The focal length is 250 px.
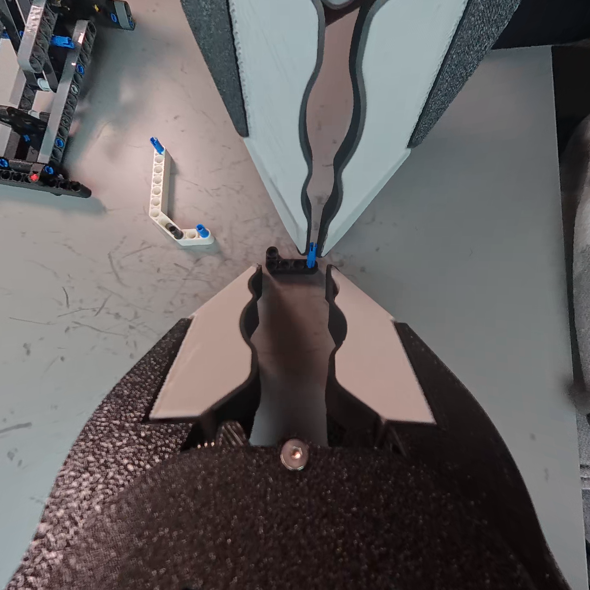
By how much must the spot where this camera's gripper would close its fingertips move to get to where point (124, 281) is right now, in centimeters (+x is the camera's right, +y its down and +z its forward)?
(-10.8, 0.6, 0.4)

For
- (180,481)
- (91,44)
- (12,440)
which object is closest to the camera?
(180,481)

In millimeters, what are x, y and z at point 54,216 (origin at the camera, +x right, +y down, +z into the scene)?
(-162, -53, 167)

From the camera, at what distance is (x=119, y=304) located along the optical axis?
15.3 centimetres

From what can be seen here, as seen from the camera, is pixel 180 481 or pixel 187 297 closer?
pixel 180 481

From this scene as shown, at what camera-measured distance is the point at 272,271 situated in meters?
0.150

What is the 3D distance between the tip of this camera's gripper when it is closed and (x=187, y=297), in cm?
6.8

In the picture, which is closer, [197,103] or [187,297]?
[187,297]

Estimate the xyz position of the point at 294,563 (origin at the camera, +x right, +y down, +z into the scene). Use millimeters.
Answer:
(0, 42, 39)

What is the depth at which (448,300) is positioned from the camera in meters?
0.150

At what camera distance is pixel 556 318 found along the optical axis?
0.146 metres

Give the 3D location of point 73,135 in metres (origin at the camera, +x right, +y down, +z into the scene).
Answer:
(-0.162, -0.116, 0.181)

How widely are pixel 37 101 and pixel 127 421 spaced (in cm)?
26.6

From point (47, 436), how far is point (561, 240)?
1.069 ft

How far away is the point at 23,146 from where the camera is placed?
0.170 metres

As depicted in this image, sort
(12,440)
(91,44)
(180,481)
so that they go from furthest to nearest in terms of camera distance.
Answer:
1. (91,44)
2. (12,440)
3. (180,481)

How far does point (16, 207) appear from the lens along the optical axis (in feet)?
0.552

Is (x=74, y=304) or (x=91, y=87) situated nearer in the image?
(x=74, y=304)

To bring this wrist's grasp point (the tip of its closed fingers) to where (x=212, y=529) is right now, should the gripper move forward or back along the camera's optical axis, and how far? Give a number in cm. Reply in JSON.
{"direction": "back", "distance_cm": 11.1}

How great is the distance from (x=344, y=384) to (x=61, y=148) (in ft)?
0.785

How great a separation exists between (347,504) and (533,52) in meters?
0.317

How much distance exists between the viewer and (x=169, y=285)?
15.5 cm

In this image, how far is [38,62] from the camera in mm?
149

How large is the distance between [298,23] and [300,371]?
141mm

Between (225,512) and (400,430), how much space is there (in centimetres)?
4.2

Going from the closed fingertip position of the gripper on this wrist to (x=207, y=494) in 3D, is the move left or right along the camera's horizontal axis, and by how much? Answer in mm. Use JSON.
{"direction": "left", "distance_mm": 16}

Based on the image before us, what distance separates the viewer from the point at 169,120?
182mm
